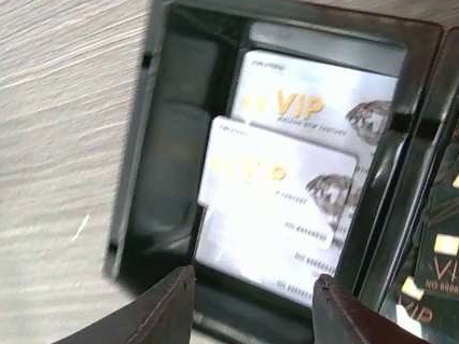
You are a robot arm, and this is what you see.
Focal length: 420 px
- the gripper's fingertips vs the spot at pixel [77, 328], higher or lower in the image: higher
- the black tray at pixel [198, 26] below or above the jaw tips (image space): above
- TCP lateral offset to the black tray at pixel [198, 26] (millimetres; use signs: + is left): 27
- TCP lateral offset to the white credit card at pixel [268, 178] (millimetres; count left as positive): -8
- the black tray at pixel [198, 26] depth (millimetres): 202
